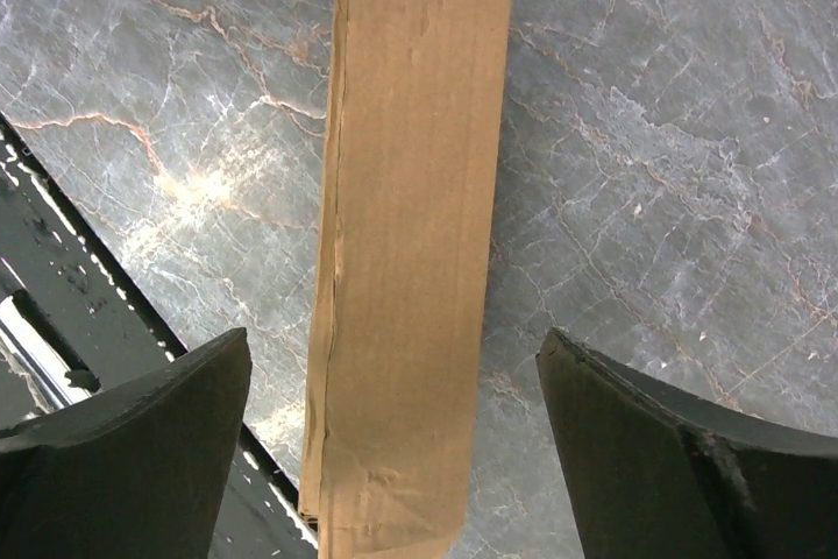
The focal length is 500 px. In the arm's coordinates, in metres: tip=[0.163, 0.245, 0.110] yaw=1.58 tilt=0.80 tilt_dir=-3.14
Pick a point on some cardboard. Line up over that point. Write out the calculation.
Cardboard: at (417, 75)
Where the gripper would land: (393, 337)
Error right in the picture ~ 0.008 m
Error up in the picture ~ 0.074 m
Picture right, in the arm's axes = (cos(yaw), sin(yaw)) = (cos(1.58), sin(1.58)) = (-0.009, 1.000)
Picture up, in the arm's axes = (-sin(yaw), cos(yaw)) = (-1.000, -0.009)
Move = error right * picture right + error up * picture up = 0.008 * (-0.009, 1.000) + 0.074 * (-1.000, -0.009) = (-0.074, 0.007) m
Target = tip + move = (0.163, 0.245) + (-0.074, 0.007) = (0.089, 0.252) m
Distance to move = sqrt((-0.074)**2 + 0.007**2) = 0.074 m
Lined up before moving (within 0.02 m)? 0.074 >= 0.02, so no
